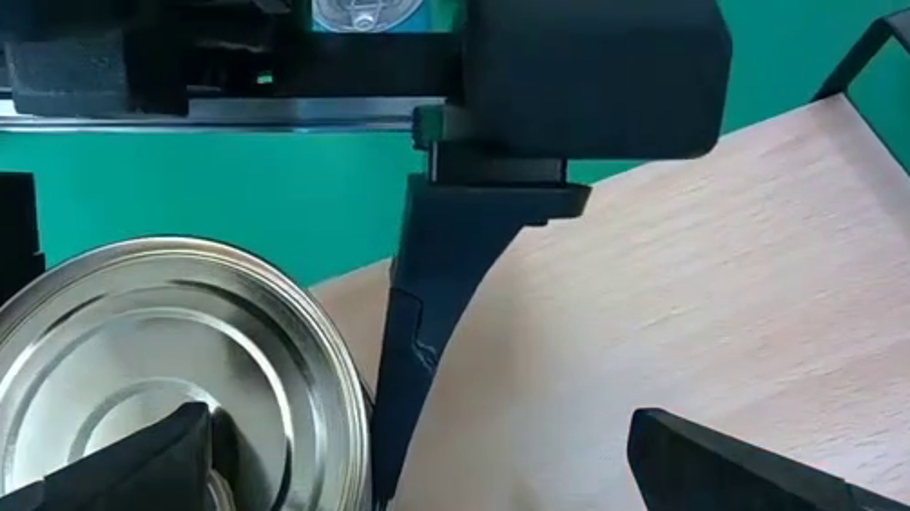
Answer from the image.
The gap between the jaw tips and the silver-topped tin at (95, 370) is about 7 cm.
